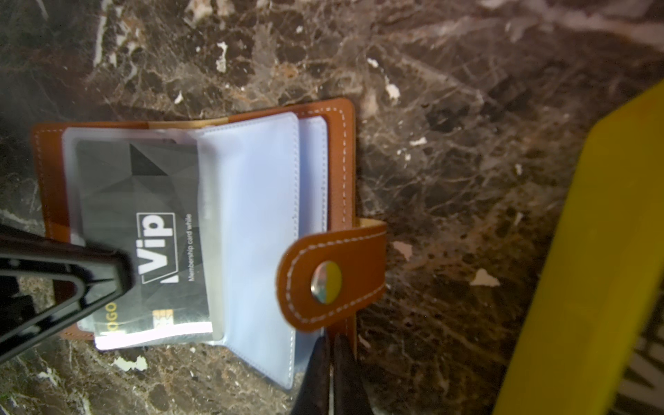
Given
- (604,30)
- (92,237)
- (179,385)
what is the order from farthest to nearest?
(179,385), (92,237), (604,30)

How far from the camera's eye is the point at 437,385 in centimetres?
8.9

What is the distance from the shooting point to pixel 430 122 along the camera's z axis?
8.2 cm

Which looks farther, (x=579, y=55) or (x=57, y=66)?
(x=57, y=66)

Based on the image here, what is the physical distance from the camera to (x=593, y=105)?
0.07 meters

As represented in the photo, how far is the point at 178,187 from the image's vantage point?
10.3 cm

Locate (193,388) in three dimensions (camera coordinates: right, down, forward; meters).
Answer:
(-0.077, 0.091, 0.131)

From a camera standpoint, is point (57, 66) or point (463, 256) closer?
point (463, 256)

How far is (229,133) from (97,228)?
72 millimetres

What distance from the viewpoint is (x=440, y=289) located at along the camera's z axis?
0.09 m

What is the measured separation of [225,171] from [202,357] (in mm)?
97

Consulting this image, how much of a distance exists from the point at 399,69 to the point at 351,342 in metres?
0.10

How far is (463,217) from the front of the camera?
81mm

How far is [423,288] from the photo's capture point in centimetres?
8.8

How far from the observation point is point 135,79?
0.13 m

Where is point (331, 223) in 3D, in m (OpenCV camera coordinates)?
(0.001, 0.003, 0.089)

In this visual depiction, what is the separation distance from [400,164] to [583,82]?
0.06m
